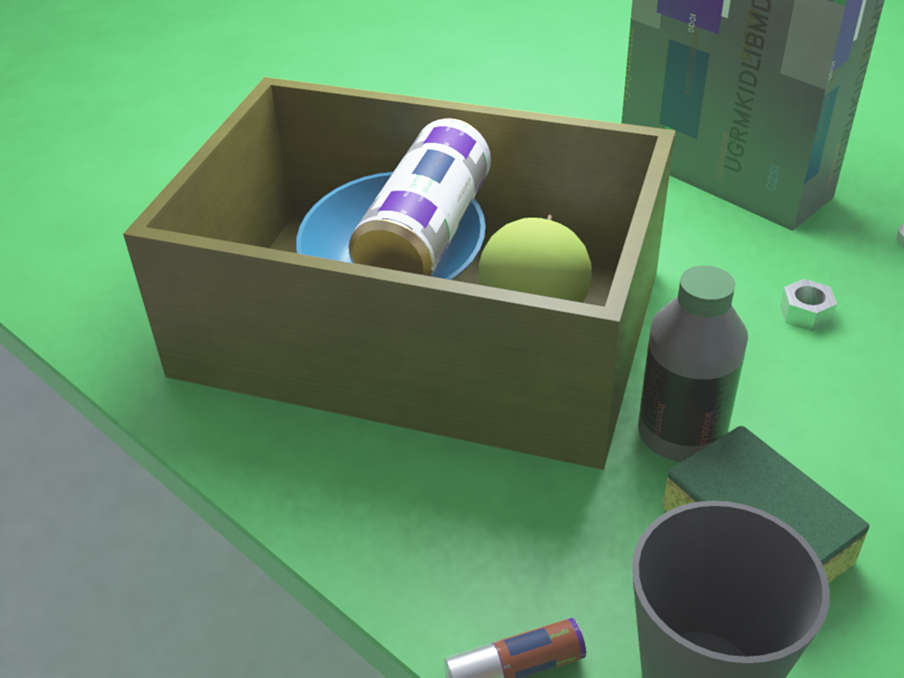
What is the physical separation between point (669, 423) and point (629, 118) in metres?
0.342

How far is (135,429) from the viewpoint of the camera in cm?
67.3

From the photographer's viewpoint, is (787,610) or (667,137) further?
(667,137)

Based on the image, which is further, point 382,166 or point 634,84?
point 634,84

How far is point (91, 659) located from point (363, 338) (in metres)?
1.175

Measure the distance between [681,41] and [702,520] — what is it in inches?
16.93

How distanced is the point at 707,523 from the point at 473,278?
1.044ft

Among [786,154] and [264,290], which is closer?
[264,290]

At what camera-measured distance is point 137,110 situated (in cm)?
97.7

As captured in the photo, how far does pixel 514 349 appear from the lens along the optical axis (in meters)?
0.593

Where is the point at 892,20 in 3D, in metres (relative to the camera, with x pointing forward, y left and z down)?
(1.068, -0.450, -0.325)

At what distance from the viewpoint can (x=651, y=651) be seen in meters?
0.477

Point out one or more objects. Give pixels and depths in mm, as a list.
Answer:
- bottle (692, 365): 586 mm
- can (423, 200): 626 mm

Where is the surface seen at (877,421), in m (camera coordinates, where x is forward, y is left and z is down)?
(0.659, -0.268, 0.052)

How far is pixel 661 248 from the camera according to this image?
79.8 centimetres

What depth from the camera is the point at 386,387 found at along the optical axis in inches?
25.49

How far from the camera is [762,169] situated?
799 millimetres

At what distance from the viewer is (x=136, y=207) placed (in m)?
0.860
